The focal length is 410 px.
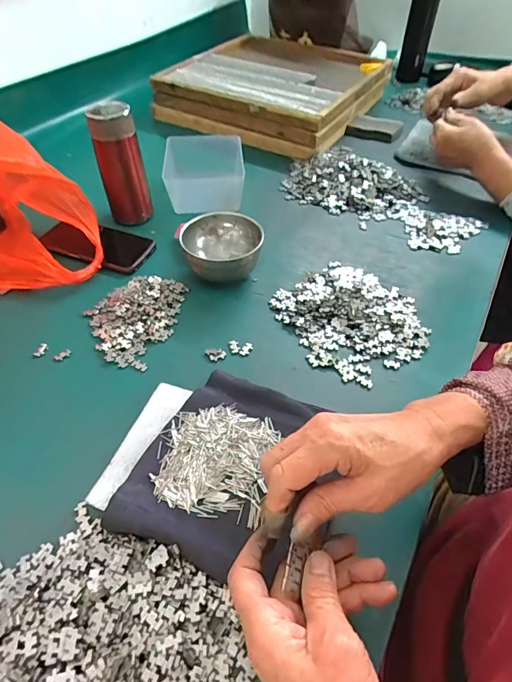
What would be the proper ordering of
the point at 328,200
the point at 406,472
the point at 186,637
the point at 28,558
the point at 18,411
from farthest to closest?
the point at 328,200 > the point at 18,411 > the point at 28,558 > the point at 186,637 > the point at 406,472

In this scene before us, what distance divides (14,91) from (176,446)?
79.9 centimetres

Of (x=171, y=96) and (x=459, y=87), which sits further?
(x=171, y=96)

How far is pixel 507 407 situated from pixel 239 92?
74.3 cm

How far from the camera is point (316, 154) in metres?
0.746

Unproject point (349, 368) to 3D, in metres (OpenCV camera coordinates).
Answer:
(0.107, 0.031, 0.467)

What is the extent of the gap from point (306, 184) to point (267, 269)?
0.227 m

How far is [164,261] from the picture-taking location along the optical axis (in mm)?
592

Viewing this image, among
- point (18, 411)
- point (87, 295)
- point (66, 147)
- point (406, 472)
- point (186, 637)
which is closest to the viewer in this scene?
point (406, 472)

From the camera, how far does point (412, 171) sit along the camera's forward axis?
0.737 meters

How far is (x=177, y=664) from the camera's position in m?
0.277

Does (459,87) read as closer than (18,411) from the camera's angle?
No

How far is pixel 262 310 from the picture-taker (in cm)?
52.8

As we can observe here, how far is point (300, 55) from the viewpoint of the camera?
94.7 cm

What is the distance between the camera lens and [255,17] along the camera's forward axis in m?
1.290

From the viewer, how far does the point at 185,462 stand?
37.5 centimetres

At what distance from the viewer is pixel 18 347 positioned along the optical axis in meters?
0.496

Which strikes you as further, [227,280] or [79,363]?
[227,280]

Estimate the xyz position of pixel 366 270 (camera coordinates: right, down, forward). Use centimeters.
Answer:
(15.5, -10.0, 57.7)

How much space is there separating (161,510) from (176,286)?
29.7 cm

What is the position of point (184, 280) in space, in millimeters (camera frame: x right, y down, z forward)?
(-99, -84, 566)

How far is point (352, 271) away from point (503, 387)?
305mm

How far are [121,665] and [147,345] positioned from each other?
302 millimetres
